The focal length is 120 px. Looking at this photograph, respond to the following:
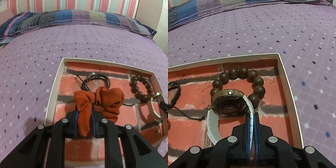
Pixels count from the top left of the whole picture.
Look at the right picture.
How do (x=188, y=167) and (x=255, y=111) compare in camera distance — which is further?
(x=255, y=111)

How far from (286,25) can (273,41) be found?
137 mm

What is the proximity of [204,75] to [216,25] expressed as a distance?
34.7 centimetres

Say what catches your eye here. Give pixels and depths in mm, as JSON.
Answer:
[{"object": "gold-cased watch", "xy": [229, 103], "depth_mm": 130}]

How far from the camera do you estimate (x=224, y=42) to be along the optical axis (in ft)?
1.120

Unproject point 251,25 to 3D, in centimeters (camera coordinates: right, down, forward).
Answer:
(-0.1, -22.0, 41.2)

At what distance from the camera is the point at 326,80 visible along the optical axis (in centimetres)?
20.3

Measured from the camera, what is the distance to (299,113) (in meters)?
0.170

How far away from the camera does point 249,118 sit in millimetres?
109

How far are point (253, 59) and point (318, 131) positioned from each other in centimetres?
17.1

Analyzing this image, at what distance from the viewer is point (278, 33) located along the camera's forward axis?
0.343 m

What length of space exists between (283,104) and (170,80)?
0.270m

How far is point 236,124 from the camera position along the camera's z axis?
16.8 cm

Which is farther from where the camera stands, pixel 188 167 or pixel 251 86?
pixel 251 86

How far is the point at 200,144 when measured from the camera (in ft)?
0.487

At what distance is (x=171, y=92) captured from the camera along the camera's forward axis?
0.224 metres

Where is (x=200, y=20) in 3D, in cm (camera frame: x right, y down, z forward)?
(-31.6, -39.5, 61.7)

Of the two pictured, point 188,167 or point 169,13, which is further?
point 169,13
